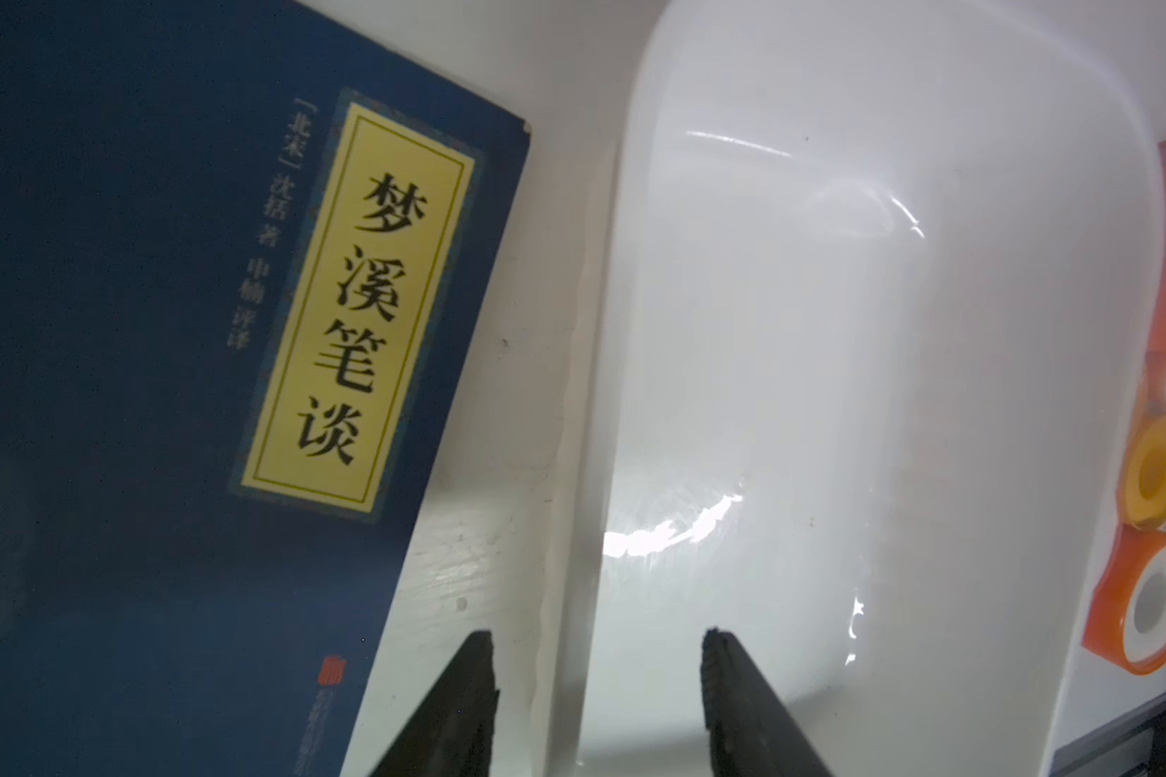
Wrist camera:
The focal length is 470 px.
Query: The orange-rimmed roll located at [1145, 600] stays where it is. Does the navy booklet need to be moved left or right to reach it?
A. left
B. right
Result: B. right
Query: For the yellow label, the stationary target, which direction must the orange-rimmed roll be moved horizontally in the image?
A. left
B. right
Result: A. left
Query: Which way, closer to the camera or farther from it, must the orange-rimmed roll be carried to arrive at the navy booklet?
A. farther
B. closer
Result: B. closer
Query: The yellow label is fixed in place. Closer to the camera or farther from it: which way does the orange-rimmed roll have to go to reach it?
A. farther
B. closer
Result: B. closer
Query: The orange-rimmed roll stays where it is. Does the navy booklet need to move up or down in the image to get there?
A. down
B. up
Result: A. down
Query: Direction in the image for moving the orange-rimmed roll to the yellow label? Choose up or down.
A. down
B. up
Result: B. up
